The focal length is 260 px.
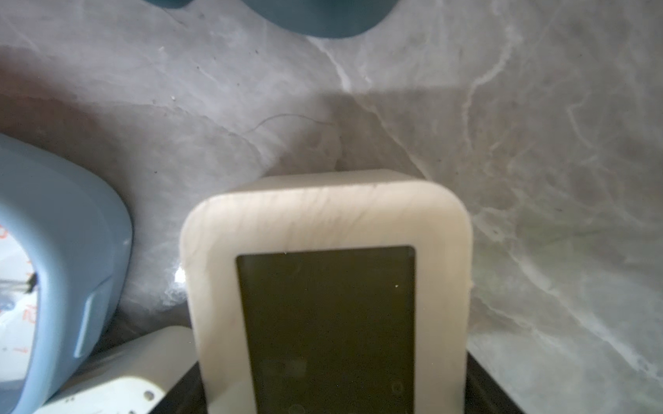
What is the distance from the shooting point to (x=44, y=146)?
106 millimetres

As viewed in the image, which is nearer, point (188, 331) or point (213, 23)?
point (213, 23)

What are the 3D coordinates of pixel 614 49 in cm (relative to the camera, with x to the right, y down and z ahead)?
(10.2, -5.3, 9.6)

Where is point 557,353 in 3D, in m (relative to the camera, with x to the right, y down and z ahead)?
(0.103, 0.062, 0.123)

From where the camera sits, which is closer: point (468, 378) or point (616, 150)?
point (468, 378)

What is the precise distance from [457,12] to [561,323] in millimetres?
130

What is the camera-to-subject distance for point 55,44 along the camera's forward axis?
9.8 cm

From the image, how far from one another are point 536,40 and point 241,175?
4.74 inches

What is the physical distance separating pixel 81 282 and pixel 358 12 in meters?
0.121

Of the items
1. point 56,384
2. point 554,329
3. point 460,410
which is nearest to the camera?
point 460,410

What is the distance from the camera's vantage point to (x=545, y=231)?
0.363 ft

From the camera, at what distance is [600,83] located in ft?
0.322

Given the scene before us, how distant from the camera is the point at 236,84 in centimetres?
10.0

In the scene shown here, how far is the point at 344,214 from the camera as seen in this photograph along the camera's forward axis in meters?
0.061

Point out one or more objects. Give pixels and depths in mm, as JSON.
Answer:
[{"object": "white digital clock", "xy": [320, 213], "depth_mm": 61}]

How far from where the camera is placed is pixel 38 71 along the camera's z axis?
0.100 metres

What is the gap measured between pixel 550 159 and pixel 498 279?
1.97 inches

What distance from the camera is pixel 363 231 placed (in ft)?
0.204
